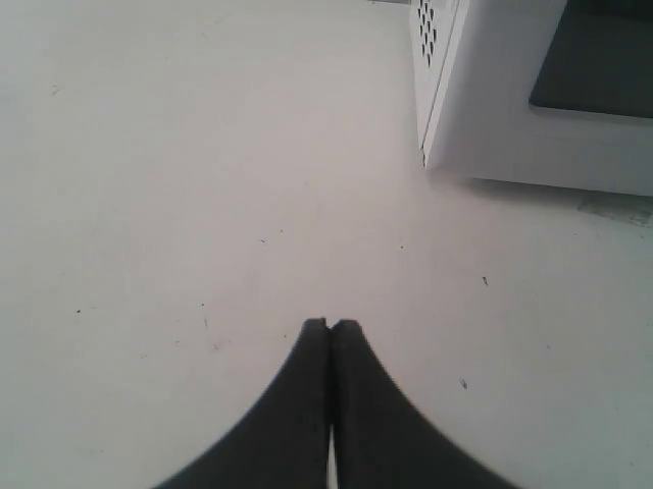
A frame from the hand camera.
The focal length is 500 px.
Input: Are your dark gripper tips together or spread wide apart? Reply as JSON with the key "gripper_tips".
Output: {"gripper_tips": "together"}
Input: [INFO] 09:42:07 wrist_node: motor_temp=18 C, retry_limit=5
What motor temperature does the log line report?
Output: The log line reports a motor temperature of 18 C.
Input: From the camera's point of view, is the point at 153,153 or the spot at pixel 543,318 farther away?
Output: The point at 153,153.
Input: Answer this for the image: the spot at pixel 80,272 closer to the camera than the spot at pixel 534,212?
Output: Yes.
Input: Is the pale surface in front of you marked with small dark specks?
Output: Yes, small dark specks and marks are scattered across it.
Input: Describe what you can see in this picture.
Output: A pale, speckled surface stretches across the view, with part of a silver-grey box-like object with a dark panel at the upper right and a dark pointed gripper at the bottom.
